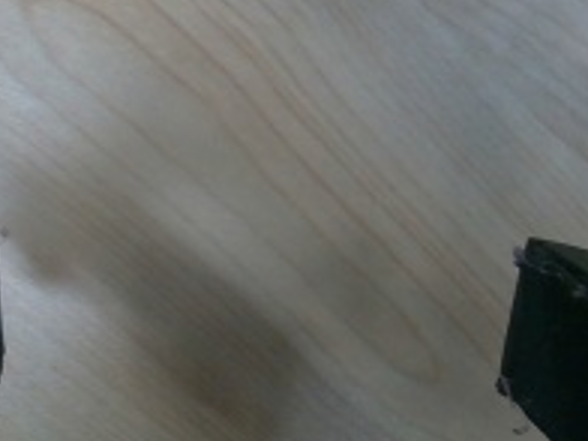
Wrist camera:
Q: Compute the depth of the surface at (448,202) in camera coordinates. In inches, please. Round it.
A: 5 inches
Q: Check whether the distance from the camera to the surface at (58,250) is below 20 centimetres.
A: yes
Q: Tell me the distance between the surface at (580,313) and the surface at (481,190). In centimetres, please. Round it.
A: 5 centimetres
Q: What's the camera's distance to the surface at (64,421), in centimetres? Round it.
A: 12 centimetres
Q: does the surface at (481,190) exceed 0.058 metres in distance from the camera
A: yes
